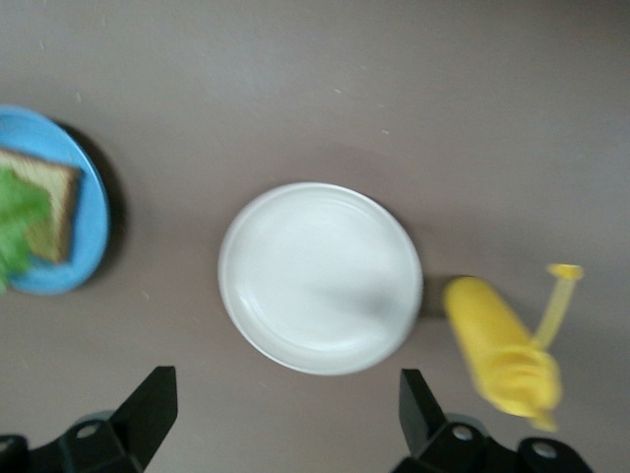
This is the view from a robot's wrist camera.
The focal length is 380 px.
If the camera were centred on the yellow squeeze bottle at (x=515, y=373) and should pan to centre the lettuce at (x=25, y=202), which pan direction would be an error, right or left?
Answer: right
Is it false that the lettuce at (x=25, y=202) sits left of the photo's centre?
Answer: no
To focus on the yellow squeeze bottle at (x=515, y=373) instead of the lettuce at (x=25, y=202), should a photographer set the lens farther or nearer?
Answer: nearer
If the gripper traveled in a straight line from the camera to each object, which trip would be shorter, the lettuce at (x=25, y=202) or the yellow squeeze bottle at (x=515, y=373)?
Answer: the yellow squeeze bottle
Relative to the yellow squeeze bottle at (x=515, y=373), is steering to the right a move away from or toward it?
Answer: toward
